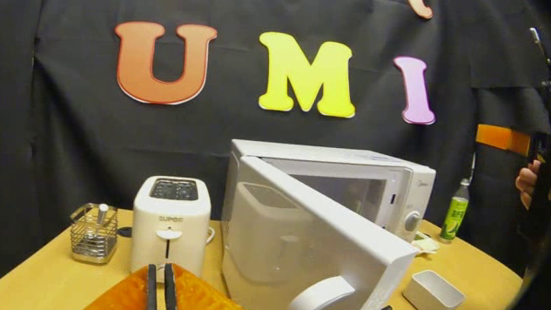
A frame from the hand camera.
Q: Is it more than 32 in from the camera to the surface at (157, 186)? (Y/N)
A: N.
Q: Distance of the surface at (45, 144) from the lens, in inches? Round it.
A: Maybe 23 in.
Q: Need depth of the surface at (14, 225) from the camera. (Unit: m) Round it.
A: Approximately 0.48 m.
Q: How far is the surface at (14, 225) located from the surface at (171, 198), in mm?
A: Best guess: 555 mm.
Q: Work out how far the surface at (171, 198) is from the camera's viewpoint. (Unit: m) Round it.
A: The surface at (171, 198) sits about 0.39 m away.
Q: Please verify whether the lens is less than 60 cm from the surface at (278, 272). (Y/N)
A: Y.
